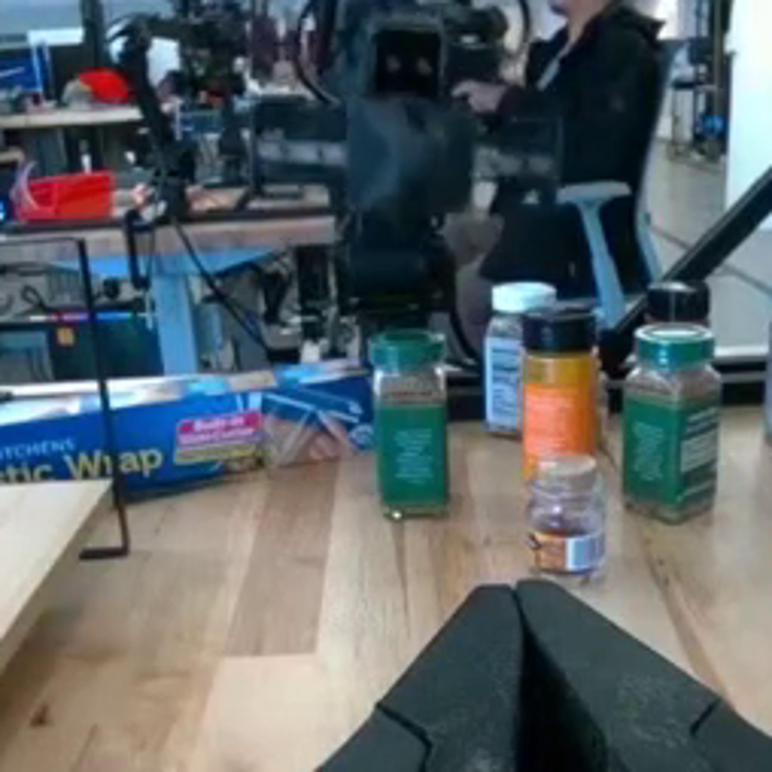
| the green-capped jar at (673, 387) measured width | 0.054 m |
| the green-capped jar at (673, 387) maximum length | 0.114 m |
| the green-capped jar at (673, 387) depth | 0.556 m |
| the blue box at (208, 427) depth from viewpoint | 0.665 m |
